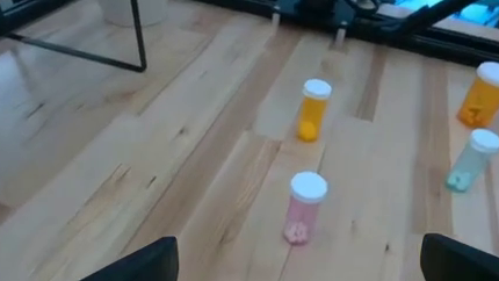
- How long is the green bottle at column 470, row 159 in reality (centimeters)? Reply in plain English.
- The span of the green bottle at column 470, row 159 along its longest direction is 7 cm.
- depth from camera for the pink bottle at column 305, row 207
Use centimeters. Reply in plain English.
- The estimated depth of the pink bottle at column 305, row 207 from the camera is 27 cm.
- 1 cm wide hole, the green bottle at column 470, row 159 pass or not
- No
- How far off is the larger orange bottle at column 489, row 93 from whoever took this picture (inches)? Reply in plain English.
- The larger orange bottle at column 489, row 93 has a depth from the camera of 17 in.
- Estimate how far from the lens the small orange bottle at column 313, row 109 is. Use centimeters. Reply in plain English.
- The small orange bottle at column 313, row 109 appears at a camera distance of 38 cm.
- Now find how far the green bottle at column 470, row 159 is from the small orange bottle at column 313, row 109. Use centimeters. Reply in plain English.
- The real-world distance between the small orange bottle at column 313, row 109 and the green bottle at column 470, row 159 is approximately 15 cm.
